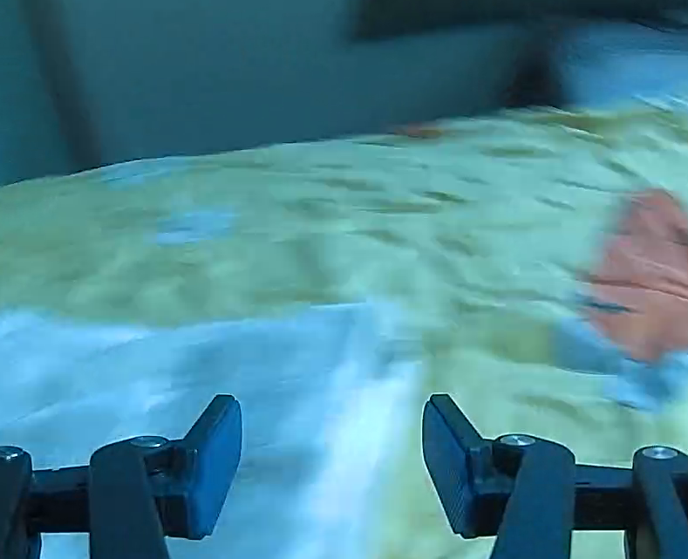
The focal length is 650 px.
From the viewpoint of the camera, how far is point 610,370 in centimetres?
28.3

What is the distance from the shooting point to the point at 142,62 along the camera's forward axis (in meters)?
1.46

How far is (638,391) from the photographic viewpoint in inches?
10.45

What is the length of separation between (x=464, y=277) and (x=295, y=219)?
16.7cm

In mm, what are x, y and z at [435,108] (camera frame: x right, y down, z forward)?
(195, -362, 1347)

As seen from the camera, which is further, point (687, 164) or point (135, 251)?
point (135, 251)

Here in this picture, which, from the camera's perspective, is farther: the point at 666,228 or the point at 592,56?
the point at 592,56

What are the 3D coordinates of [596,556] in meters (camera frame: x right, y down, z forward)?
(0.088, 0.097, 0.202)

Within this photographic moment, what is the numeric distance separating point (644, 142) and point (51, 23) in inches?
55.74

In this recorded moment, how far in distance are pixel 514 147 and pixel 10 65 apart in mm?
1204

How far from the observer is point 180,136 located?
1.54 meters

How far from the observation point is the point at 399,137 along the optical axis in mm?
616

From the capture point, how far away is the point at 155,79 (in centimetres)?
147.5

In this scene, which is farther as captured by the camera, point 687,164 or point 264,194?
point 264,194

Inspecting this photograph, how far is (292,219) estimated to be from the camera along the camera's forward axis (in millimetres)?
499

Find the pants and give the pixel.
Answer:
(131, 373)

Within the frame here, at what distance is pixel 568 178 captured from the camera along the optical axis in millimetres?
473

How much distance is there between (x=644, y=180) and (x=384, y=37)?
3.141 ft
